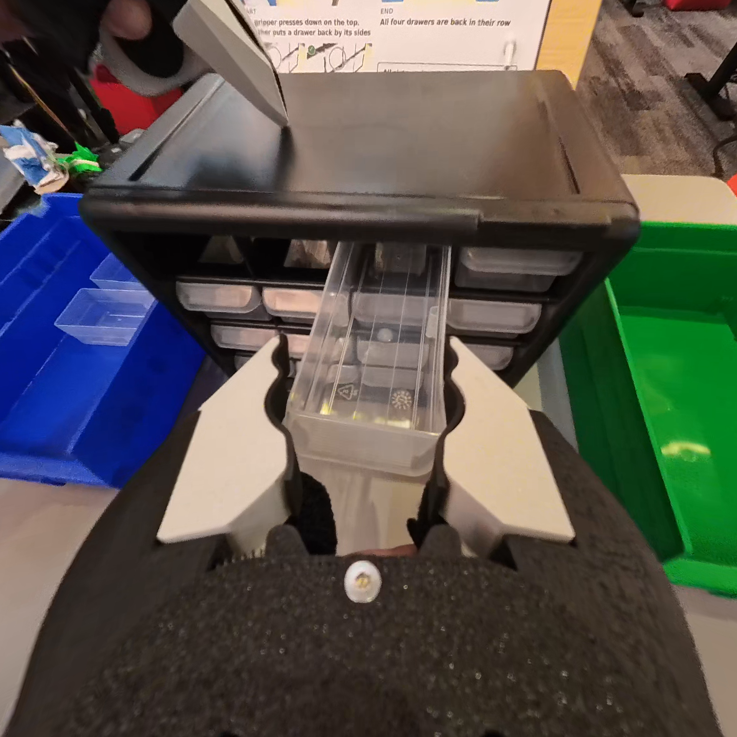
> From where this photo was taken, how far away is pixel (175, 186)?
~152 millimeters
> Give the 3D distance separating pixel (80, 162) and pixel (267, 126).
~573 millimeters
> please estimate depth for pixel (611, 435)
~238 millimeters
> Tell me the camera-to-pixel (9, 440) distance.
~317 millimeters
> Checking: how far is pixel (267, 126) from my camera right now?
~179 millimeters
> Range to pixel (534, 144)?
~157 millimeters
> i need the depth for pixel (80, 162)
~513 millimeters
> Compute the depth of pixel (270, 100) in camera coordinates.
~159 millimeters
